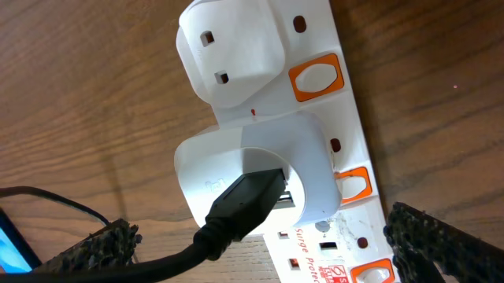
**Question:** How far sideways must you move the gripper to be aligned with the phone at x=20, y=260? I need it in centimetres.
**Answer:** 27.2 centimetres left

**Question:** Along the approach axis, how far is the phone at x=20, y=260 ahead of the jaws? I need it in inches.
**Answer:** 5.5 inches

